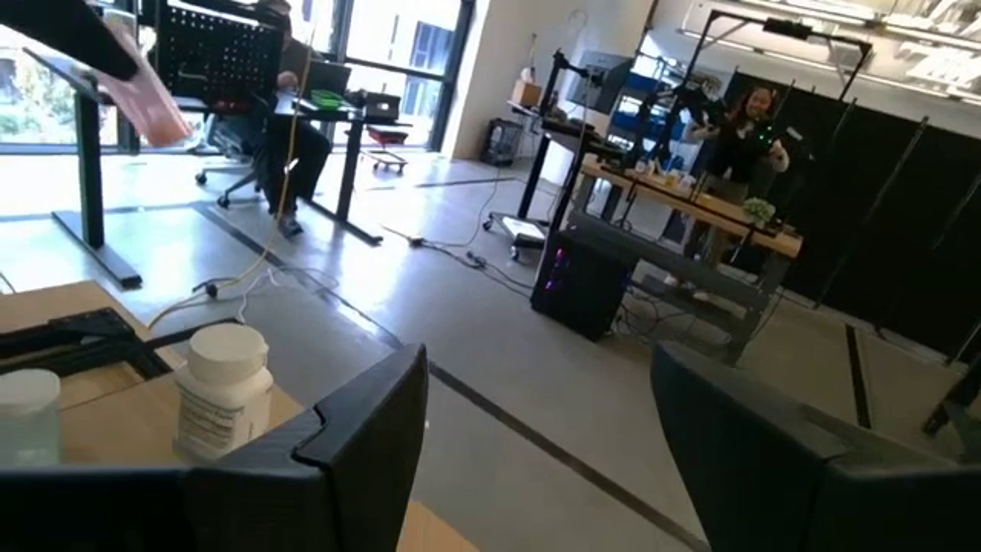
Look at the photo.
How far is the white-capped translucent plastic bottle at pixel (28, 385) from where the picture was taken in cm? 24.9 cm
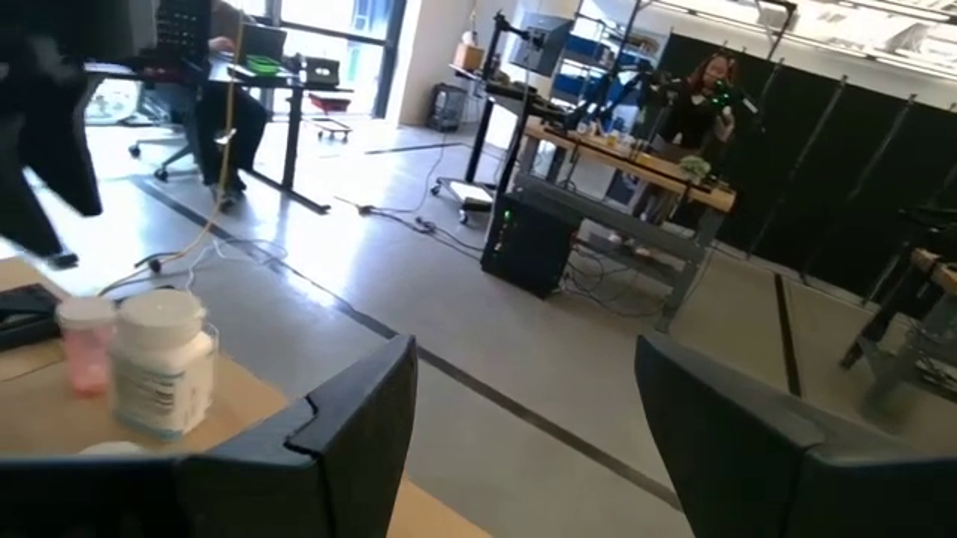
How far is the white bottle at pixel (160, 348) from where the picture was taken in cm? 26.7 cm
